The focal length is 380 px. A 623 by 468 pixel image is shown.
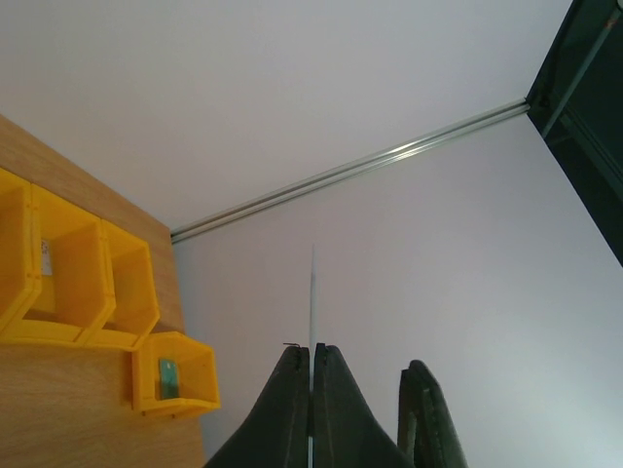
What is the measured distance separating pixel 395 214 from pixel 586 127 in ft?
6.17

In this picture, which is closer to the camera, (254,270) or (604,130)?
(254,270)

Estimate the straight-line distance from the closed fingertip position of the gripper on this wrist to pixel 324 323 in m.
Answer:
0.76

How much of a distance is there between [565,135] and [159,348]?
2499mm

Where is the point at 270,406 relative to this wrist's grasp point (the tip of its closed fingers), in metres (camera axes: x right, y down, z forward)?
(-0.007, -0.005, -0.033)

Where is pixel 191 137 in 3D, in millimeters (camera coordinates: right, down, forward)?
(-220, -174, 713)

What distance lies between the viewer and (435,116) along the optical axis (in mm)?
872

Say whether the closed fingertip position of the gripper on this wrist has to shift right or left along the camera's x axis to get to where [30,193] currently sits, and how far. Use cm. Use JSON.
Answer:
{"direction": "left", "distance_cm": 33.0}

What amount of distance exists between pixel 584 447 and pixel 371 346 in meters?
0.40

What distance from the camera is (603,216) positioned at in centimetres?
203.6

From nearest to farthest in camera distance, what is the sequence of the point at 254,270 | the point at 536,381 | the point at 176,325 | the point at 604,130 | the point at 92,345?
the point at 92,345
the point at 536,381
the point at 176,325
the point at 254,270
the point at 604,130

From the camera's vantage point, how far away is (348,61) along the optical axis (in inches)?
26.04

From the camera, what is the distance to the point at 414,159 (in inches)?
36.67

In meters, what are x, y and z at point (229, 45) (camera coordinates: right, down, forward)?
(-0.119, -0.278, 0.567)

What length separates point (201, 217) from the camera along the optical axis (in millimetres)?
969

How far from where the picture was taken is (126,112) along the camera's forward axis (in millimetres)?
619

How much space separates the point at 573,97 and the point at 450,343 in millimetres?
2084

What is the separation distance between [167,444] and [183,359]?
0.15 meters

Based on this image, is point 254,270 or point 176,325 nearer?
point 176,325

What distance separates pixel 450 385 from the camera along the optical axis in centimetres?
73.9

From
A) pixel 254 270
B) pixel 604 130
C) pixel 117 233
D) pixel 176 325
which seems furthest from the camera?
pixel 604 130

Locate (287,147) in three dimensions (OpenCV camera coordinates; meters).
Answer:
(-0.045, -0.179, 0.820)

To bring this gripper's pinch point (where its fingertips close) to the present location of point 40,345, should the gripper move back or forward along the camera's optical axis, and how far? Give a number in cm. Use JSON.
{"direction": "forward", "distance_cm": 38.3}

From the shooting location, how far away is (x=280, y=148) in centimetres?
81.7

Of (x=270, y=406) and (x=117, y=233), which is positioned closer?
(x=270, y=406)

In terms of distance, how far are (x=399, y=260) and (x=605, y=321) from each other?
40.2 cm

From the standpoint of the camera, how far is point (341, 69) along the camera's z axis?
2.204ft
